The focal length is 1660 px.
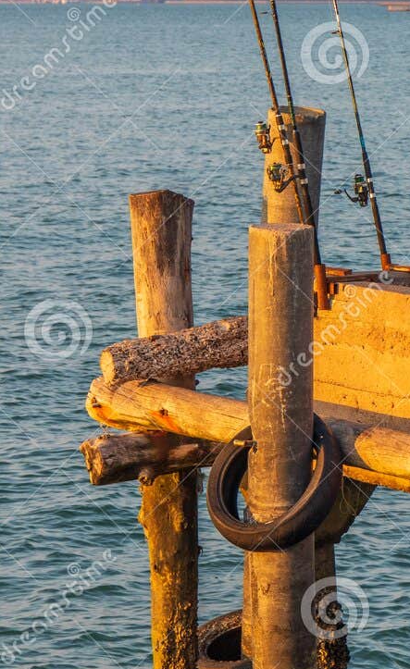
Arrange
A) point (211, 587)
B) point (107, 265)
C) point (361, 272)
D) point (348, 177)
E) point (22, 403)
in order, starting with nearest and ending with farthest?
point (361, 272), point (211, 587), point (22, 403), point (107, 265), point (348, 177)

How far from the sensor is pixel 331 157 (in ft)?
220

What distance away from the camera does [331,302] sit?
448 inches

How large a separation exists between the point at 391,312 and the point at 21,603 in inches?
330

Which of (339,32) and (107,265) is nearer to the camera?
(339,32)

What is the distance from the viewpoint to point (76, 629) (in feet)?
57.9

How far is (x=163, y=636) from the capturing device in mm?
12569

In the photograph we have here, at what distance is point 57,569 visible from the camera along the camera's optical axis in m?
19.1

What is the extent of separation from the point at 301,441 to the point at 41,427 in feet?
49.2

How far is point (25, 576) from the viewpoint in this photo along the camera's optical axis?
61.8 feet

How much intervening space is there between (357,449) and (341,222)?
1441 inches

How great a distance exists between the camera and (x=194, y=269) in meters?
36.0

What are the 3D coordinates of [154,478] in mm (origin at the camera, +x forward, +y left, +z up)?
(12011, 365, -1030)

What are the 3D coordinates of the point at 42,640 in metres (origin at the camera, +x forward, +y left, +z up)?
(17.30, 1.67, -3.13)

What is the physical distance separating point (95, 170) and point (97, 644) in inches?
1746

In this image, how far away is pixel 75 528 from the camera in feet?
67.1

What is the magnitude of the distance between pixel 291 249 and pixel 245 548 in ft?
5.84

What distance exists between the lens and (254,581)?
35.7 feet

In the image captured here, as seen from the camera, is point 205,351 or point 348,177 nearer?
point 205,351

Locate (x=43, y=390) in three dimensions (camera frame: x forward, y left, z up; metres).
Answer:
(26.95, 2.61, -0.89)

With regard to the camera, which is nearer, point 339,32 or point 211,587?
point 339,32

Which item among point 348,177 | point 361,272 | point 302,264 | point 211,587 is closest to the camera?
point 302,264

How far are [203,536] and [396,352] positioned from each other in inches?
386
